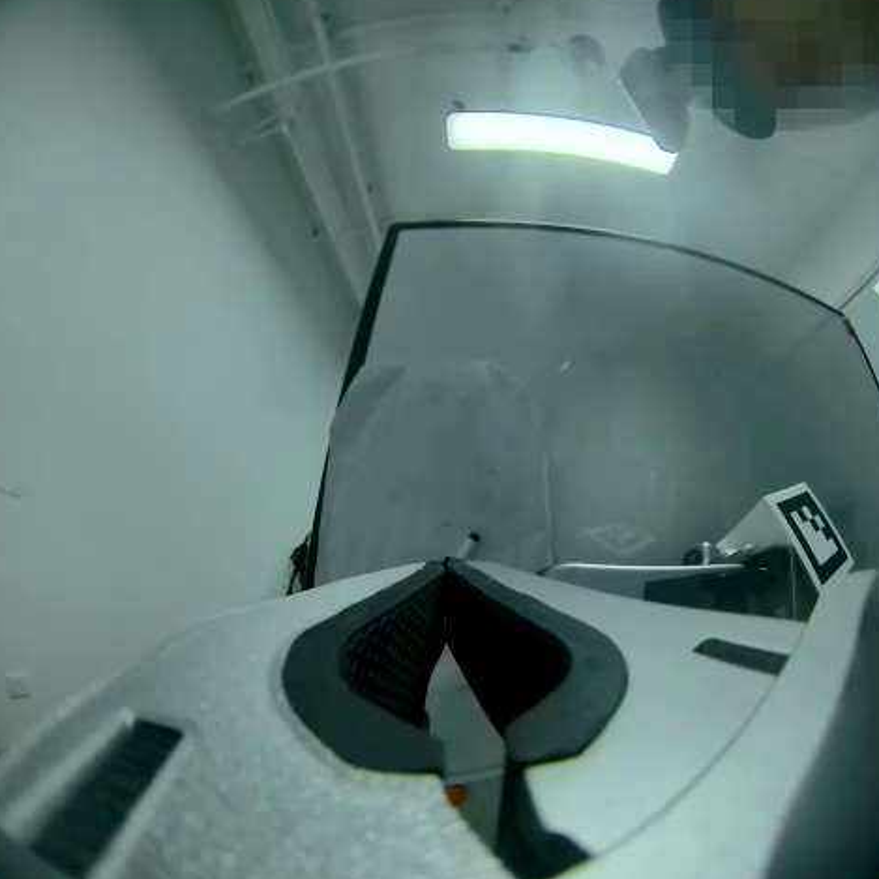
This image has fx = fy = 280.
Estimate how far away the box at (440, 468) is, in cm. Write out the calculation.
Actual span ≈ 21.2 cm
Edge pixels: (326, 475), (547, 462)
Span in the image = √((547 - 326)² + (475 - 462)²) = 221 px
Depth = focal length · actual span / span in the image = 280 · 21.2 / 221 = 26.9 cm
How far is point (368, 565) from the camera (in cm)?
23.4
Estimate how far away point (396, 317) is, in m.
0.34
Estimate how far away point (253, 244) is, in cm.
146.4
